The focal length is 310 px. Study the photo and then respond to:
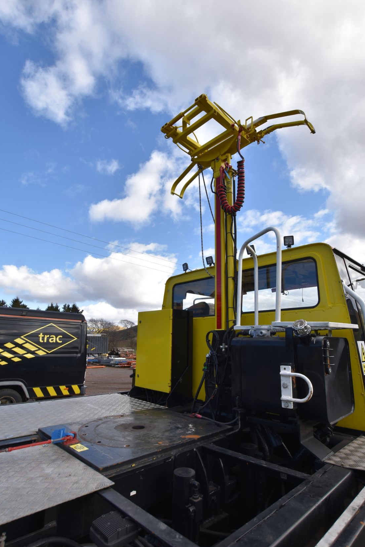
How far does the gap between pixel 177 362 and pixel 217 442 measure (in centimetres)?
129

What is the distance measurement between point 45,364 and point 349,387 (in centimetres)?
797

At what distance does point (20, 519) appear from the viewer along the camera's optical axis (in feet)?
4.29

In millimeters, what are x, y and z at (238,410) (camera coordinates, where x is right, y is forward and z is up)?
(452, 2482, -1105)

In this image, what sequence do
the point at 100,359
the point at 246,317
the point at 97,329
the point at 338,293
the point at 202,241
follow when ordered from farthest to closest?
the point at 97,329, the point at 100,359, the point at 202,241, the point at 246,317, the point at 338,293

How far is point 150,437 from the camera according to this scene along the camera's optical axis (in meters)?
2.14

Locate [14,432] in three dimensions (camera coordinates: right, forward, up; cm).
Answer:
(-123, 230, -117)

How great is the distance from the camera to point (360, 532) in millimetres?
1400

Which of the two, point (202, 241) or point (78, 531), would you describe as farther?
point (202, 241)

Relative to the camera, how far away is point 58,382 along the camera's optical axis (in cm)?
858

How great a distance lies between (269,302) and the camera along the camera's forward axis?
3.34 meters

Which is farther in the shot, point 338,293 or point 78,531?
point 338,293

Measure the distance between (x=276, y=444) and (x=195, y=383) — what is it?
4.18ft

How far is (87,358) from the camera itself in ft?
79.5

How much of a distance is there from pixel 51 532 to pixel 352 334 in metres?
2.34

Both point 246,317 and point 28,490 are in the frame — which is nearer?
point 28,490

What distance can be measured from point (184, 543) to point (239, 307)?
1865 mm

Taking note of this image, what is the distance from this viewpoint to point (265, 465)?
71.4 inches

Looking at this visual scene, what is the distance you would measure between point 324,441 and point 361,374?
60 cm

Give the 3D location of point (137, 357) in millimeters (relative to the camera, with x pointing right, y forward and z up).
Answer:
(-562, 3900, -1053)

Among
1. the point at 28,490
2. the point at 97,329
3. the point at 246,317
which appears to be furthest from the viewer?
the point at 97,329

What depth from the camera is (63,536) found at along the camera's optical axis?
1.45 meters

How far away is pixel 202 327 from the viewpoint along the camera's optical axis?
3.59 metres
